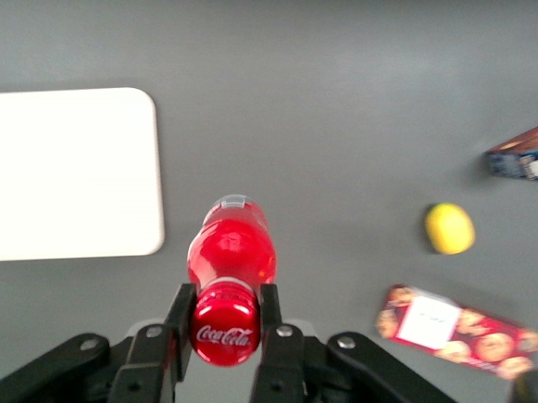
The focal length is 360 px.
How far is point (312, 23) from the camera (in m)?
0.514
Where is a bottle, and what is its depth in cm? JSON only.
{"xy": [232, 257], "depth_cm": 15.7}
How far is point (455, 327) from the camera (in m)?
0.531
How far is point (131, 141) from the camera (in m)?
0.518
